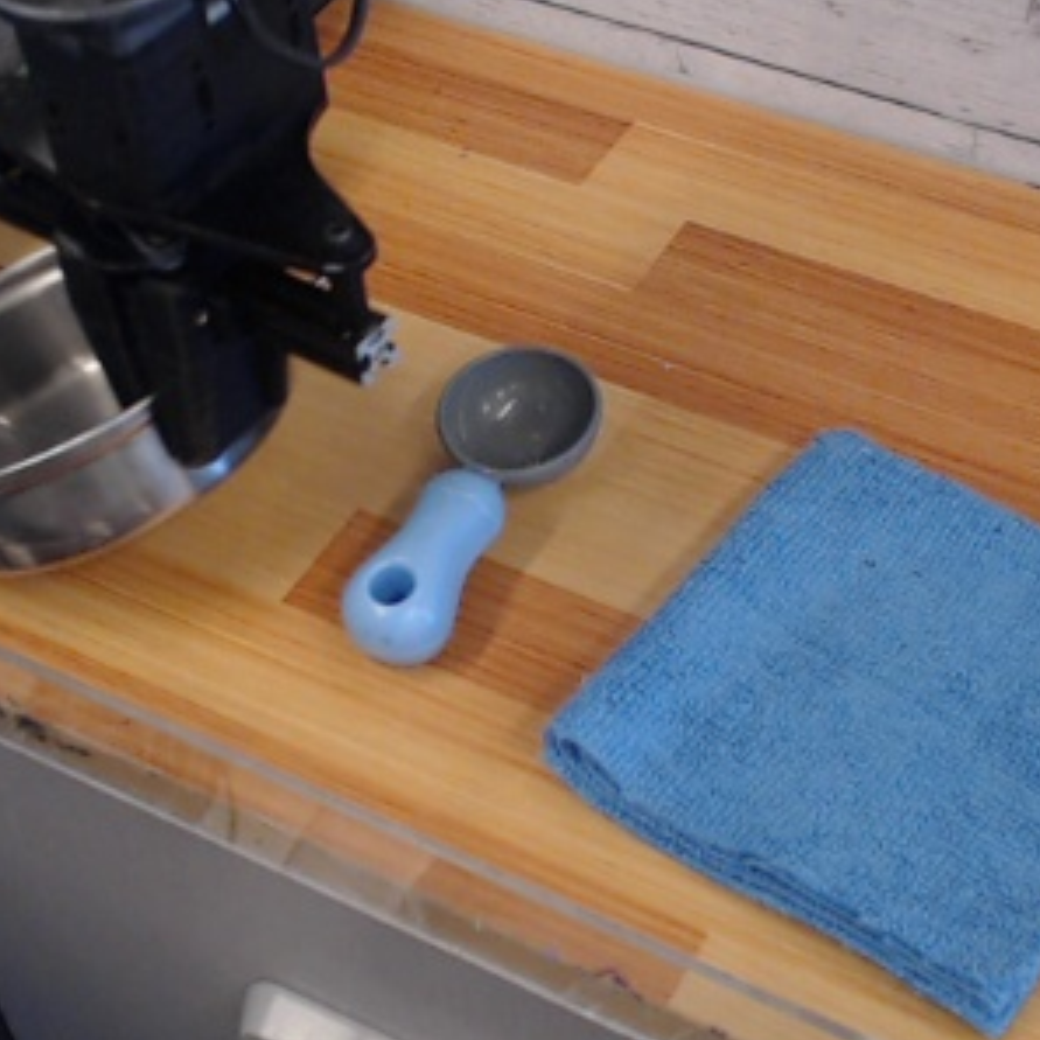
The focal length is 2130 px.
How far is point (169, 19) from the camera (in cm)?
36.4
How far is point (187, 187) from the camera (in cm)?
38.4
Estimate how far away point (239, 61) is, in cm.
38.3
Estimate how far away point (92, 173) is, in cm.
38.6
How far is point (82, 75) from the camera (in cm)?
36.8
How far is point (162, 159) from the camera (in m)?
0.376
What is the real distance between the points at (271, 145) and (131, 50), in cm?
4.3
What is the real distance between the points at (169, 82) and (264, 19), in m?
0.024
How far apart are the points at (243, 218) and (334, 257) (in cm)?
2.1
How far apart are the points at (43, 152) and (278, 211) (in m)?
0.051
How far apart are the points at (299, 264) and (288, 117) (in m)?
0.041
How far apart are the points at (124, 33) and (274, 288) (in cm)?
6.0
